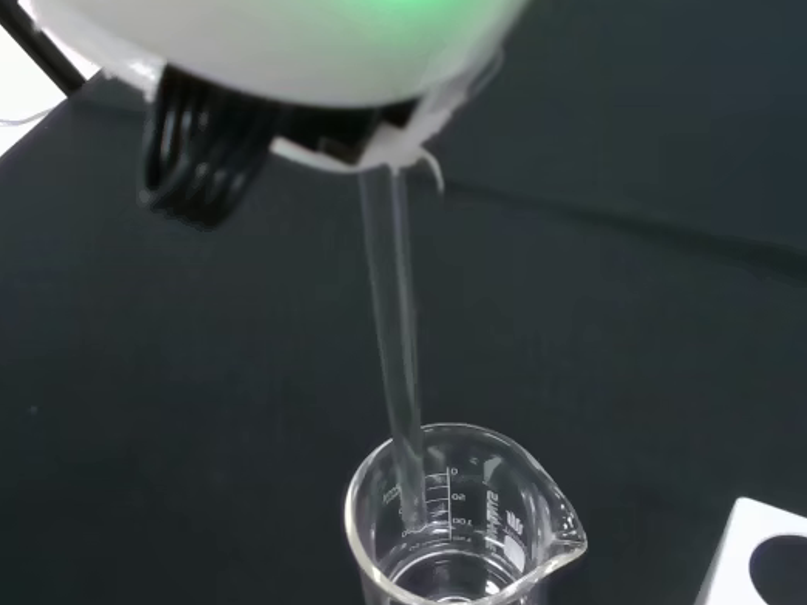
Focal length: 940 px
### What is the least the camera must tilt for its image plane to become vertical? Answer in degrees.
about 47°

